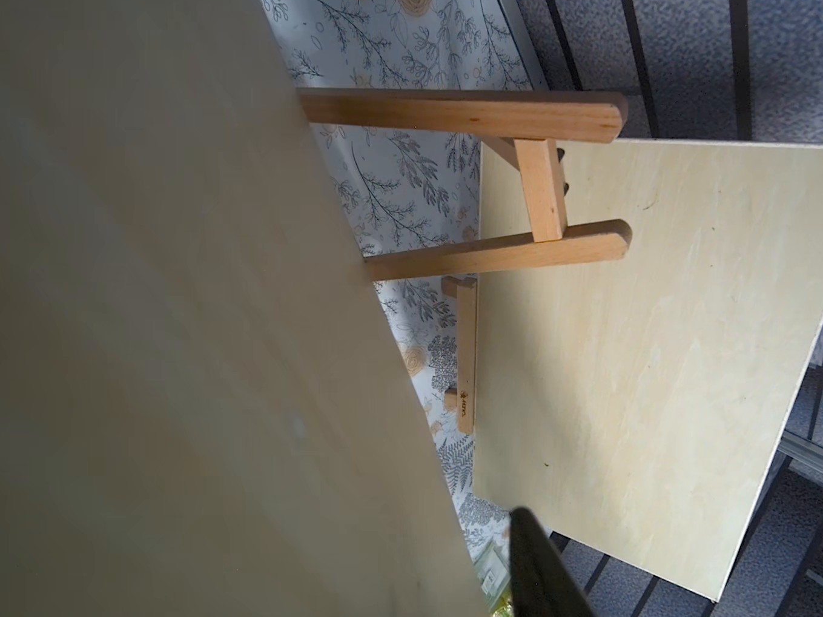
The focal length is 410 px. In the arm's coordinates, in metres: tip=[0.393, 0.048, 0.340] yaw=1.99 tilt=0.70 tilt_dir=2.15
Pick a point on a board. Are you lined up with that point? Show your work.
Board: pixel (644, 358)
Where the gripper would land if it went straight down: (185, 246)
Offset right in the picture ≈ 0.325 m
Offset up in the picture ≈ -0.113 m
Picture right, in the arm's axes = (cos(yaw), sin(yaw)) = (cos(1.99), sin(1.99)) = (-0.407, 0.913)
Picture up, in the arm's axes = (-sin(yaw), cos(yaw)) = (-0.913, -0.407)
Move = offset right · picture right + offset up · picture up = 0.325 · (-0.407, 0.913) + (-0.113) · (-0.913, -0.407) = (-0.029, 0.343) m
New position = tip + move = (0.393, 0.048) + (-0.029, 0.343) = (0.364, 0.391) m
Distance to move = √((-0.029)² + 0.343²) = 0.344 m
Lined up (within 0.02 m)? 0.344 ≥ 0.02, so no
